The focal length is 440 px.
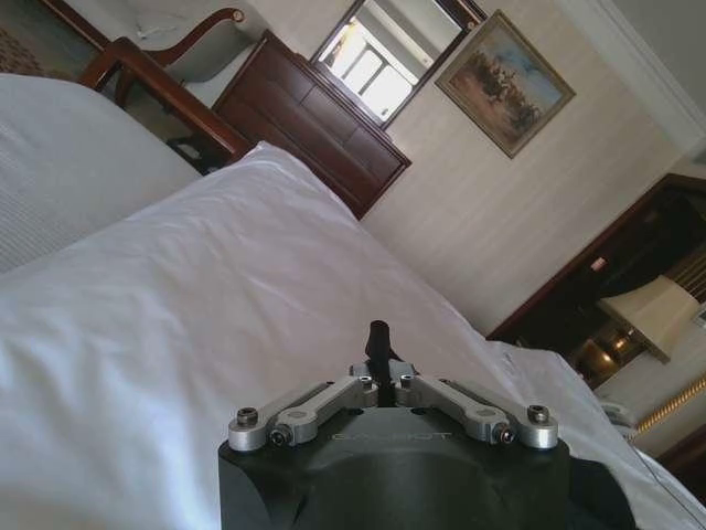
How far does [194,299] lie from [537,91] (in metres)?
3.21

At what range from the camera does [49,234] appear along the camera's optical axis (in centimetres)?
62.0

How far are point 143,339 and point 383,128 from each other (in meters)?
2.92

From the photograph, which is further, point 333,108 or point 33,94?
point 333,108

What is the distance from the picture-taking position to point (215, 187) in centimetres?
80.6

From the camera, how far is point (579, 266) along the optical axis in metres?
3.33

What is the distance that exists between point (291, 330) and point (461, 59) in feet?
9.66

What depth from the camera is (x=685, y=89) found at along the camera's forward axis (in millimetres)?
2973

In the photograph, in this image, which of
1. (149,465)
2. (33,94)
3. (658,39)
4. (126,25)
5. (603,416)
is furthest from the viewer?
(658,39)

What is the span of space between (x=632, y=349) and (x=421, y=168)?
176.8cm

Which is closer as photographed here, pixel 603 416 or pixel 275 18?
pixel 603 416

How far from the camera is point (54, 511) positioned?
220 millimetres

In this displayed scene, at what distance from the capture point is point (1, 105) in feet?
2.54

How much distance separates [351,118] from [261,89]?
55.5cm

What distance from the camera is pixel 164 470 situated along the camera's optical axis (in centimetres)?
28.0

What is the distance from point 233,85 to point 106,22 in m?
0.68

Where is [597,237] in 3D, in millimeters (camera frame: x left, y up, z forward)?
(-1863, 259, 3357)

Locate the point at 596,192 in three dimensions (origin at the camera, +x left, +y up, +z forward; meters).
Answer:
(-1.801, 0.591, 3.259)

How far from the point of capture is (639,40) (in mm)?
2870

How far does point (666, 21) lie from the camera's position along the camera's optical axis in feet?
8.47

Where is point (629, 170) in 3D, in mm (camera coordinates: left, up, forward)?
(-2018, 746, 3204)

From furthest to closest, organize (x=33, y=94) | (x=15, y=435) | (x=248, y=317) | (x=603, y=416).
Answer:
1. (x=603, y=416)
2. (x=33, y=94)
3. (x=248, y=317)
4. (x=15, y=435)

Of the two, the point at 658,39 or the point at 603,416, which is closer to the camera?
the point at 603,416
